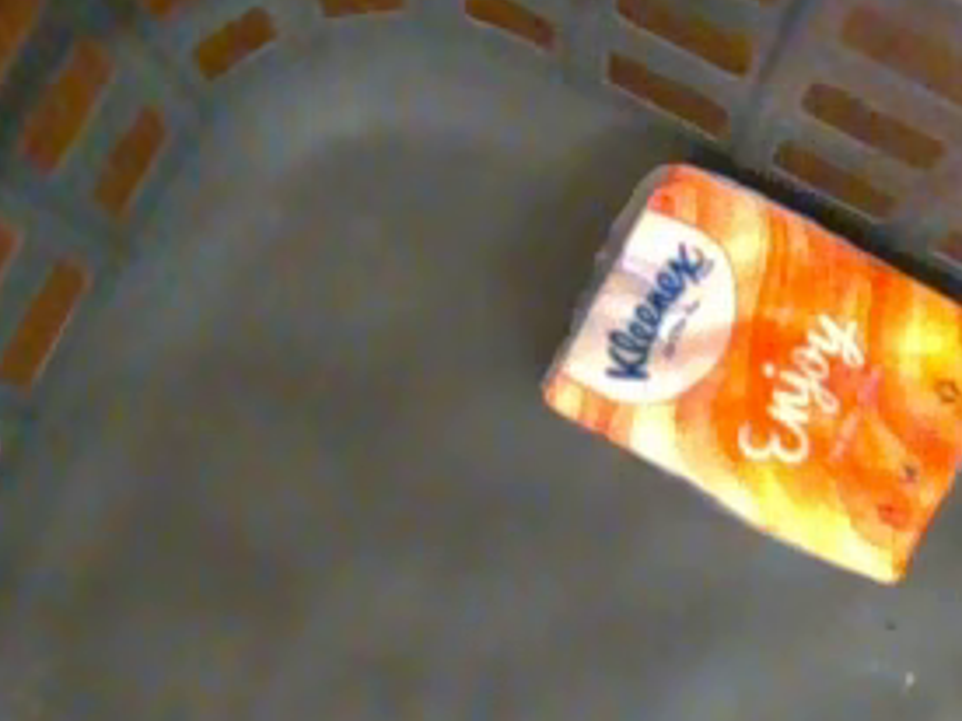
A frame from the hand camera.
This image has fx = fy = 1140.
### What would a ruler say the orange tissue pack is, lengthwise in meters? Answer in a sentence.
The actual length of the orange tissue pack is close to 0.094 meters.

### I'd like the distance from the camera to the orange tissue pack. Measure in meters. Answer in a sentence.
From the viewpoint of this photo, the orange tissue pack is 0.257 meters away.

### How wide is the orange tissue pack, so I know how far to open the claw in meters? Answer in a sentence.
Edge to edge, the orange tissue pack spans 0.065 meters.

